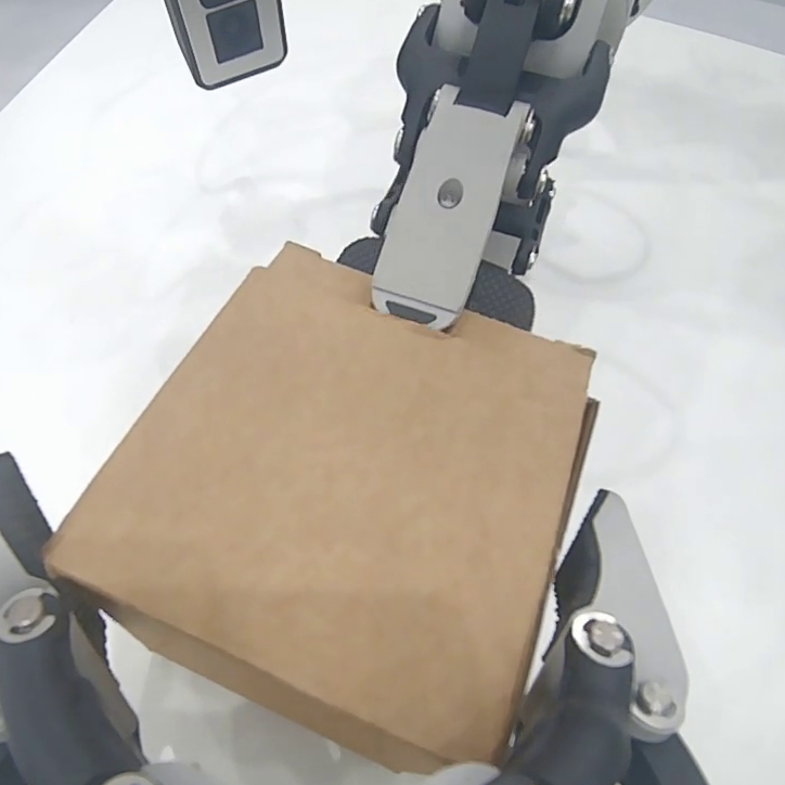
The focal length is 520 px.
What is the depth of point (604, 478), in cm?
19.1
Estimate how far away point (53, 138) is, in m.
0.277
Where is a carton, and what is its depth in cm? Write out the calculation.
Position in the image: (336, 496)
Opposite edges: (130, 430), (551, 581)
Span in the image = sqrt((551 - 130)^2 + (581 - 430)^2) = 447 px
Physical span: about 8.4 cm
Depth = focal length * physical span / span in the image = 520 * 8.4 / 447 = 9.8 cm
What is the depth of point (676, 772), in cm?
7.3
